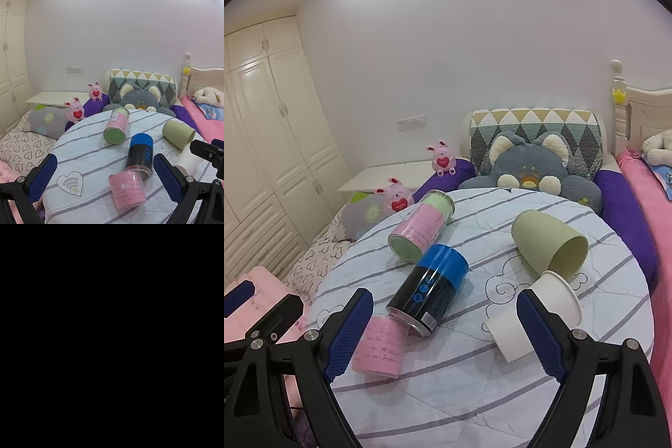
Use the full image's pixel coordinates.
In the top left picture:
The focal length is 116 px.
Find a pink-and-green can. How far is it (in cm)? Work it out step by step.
Location: (117, 125)
Edges: (107, 121), (126, 129)
Span in the image = √((126 - 107)² + (129 - 121)²) = 21 px
Actual span ≈ 5.9 cm
Depth = focal length × actual span / span in the image = 116 × 5.9 / 21 = 32.6 cm
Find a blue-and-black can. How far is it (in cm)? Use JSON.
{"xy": [141, 152], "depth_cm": 24.3}
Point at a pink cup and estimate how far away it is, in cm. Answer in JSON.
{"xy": [126, 191], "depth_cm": 17.3}
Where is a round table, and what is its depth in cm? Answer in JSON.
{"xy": [88, 153], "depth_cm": 31.5}
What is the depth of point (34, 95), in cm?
174.2
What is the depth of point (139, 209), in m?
0.180
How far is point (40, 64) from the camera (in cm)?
141.0
